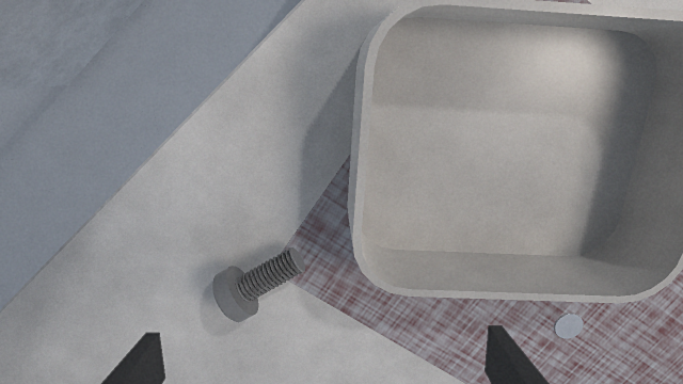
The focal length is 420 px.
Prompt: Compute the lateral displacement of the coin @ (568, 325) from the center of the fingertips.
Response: It comes to 19 cm to the right.

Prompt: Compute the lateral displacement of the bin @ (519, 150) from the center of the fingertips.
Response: It comes to 13 cm to the right.

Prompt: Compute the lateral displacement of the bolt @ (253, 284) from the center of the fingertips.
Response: It comes to 5 cm to the left.

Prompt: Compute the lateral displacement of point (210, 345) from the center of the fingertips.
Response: It comes to 9 cm to the left.

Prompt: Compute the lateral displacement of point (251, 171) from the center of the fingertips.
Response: It comes to 5 cm to the left.

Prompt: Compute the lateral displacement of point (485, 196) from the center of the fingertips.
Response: It comes to 11 cm to the right.

